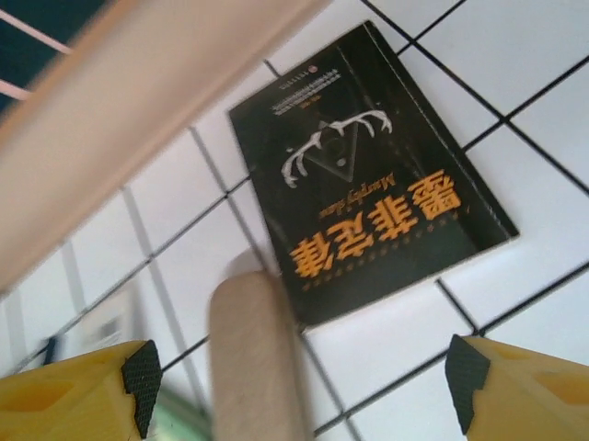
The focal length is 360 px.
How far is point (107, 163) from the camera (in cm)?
38.2
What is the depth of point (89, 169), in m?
0.379
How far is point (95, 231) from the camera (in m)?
0.393
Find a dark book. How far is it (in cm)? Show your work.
Pixel: (375, 202)
Edge pixels: (262, 210), (444, 128)
Size in the image = √((444 − 262)² + (210 − 128)²) = 200 px
Real size ≈ 14.3 cm
Depth = focal length × real size ÷ size in the image = 360 × 14.3 ÷ 200 = 25.7 cm
